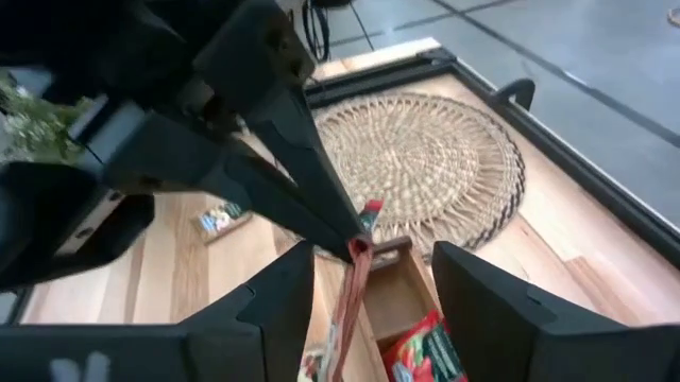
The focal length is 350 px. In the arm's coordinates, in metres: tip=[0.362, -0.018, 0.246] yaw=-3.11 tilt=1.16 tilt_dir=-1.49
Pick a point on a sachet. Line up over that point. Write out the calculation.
Sachet: pixel (351, 287)
Going straight down, the gripper lands at: (375, 262)
Error right in the image ≈ -0.008 m
Error up in the image ≈ -0.006 m
Image right, in the arm's axes = (cos(yaw), sin(yaw)) = (cos(-3.11), sin(-3.11)) = (-1.000, -0.032)
Image up, in the arm's axes = (-sin(yaw), cos(yaw)) = (0.032, -1.000)
Move = error right × image right + error up × image up = -0.008 × (-1.000, -0.032) + (-0.006) × (0.032, -1.000) = (0.008, 0.006) m
Target = tip + move = (0.362, -0.018) + (0.008, 0.006) = (0.370, -0.012) m
Length of the move = √(0.008² + 0.006²) = 0.010 m
Lined up before the move (within 0.02 m)? 0.010 < 0.02, so yes
